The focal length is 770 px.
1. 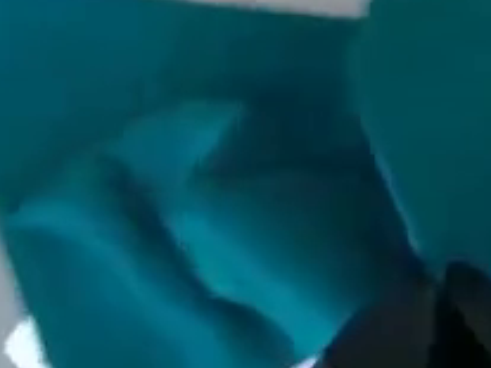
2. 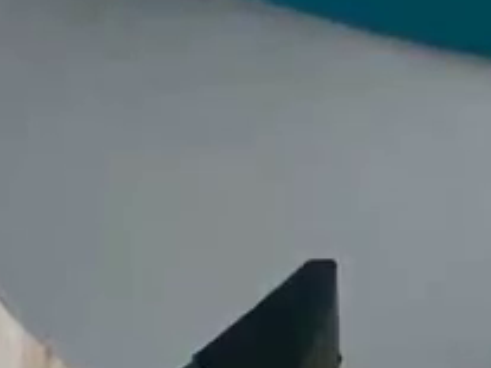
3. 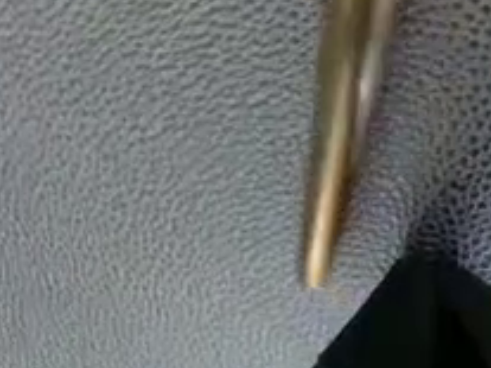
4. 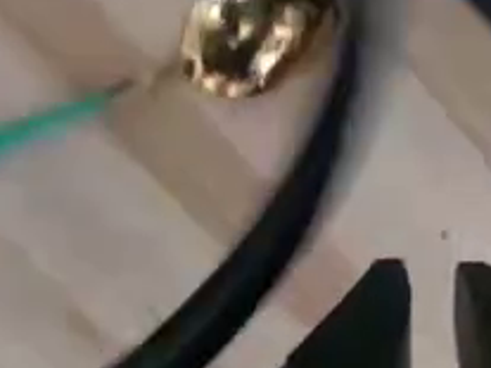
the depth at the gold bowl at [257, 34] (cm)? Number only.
27.6
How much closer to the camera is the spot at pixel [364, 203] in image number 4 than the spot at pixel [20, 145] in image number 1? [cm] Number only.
6.4
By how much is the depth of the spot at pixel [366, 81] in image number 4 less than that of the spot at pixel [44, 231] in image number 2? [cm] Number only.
10.0
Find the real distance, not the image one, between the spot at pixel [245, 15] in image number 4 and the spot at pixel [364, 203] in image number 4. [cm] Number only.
8.0
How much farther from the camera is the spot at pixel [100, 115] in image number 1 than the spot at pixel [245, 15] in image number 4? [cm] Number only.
5.1
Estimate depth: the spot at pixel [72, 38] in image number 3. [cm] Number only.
10.8
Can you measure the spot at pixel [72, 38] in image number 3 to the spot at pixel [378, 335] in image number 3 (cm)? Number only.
5.9
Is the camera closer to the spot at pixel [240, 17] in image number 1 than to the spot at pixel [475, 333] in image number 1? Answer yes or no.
No
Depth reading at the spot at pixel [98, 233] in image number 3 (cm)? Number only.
12.5
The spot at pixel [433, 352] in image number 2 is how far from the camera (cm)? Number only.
30.3
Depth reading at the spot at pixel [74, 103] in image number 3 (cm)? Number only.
11.4
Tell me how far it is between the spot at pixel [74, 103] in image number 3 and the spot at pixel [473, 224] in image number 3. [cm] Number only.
5.8
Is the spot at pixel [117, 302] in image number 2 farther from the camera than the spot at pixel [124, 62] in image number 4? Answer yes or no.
Yes
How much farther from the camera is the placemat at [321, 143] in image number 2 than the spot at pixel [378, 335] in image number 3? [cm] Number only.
26.0
